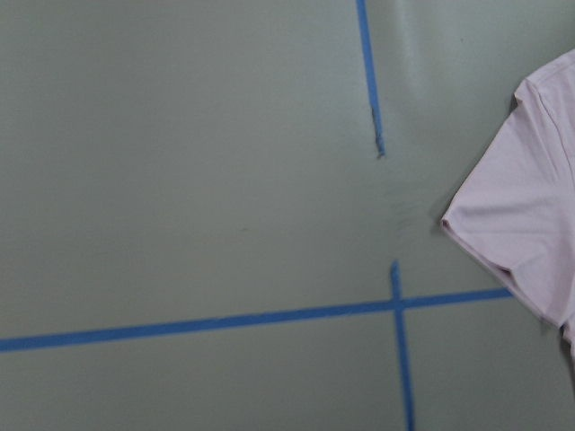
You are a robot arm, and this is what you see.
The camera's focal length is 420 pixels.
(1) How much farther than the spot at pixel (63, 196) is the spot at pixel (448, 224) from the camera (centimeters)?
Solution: 7.4 cm
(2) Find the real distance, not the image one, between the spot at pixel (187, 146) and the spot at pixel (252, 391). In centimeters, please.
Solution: 22.5 cm
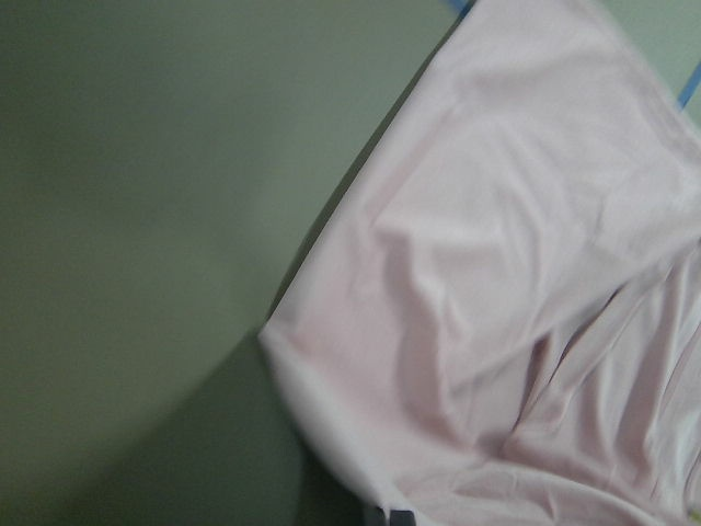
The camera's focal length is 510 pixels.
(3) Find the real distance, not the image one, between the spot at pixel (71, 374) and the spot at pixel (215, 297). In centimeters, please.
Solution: 8.4 cm
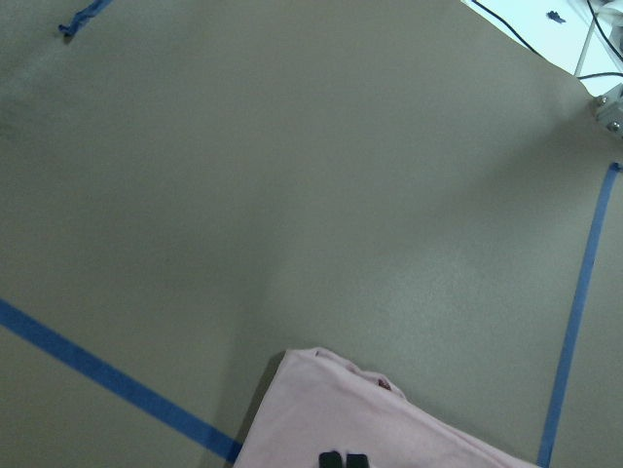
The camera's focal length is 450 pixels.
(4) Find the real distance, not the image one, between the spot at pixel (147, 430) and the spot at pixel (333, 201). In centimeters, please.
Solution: 17.3 cm
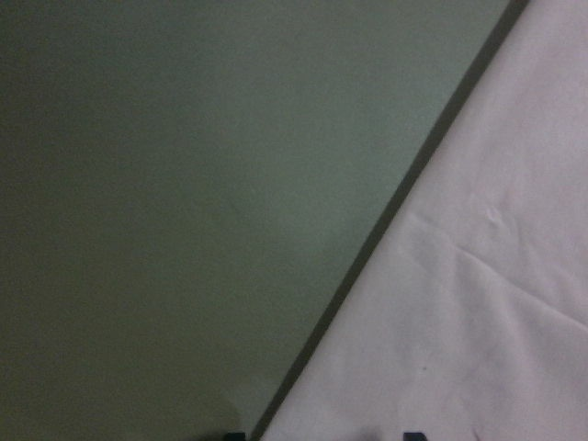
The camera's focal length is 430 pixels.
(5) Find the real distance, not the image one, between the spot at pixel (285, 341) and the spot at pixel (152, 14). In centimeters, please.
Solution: 12.7 cm
